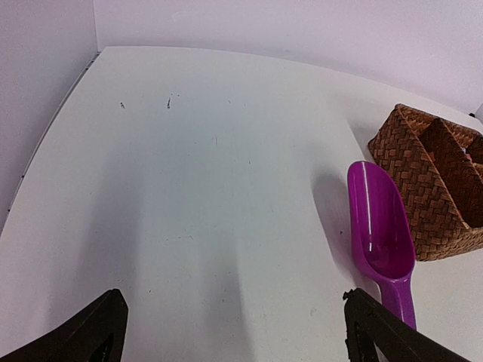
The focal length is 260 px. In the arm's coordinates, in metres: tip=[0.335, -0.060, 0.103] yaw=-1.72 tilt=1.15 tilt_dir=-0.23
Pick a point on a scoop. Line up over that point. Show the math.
Scoop: pixel (383, 234)
Going straight down, the gripper lands at: (209, 332)
Error right in the image ≈ 0.168 m
Error up in the image ≈ 0.082 m
Image right, in the arm's axes = (cos(yaw), sin(yaw)) = (cos(-1.72), sin(-1.72)) = (-0.149, -0.989)
Image up, in the arm's axes = (-sin(yaw), cos(yaw)) = (0.989, -0.149)
Move = error right × image right + error up × image up = 0.168 × (-0.149, -0.989) + 0.082 × (0.989, -0.149) = (0.056, -0.178) m
New position = tip + move = (0.335, -0.060) + (0.056, -0.178) = (0.391, -0.238) m
Distance to move = √(0.056² + (-0.178)²) = 0.187 m
Lined up to begin with (within 0.02 m)? 0.187 ≥ 0.02, so no
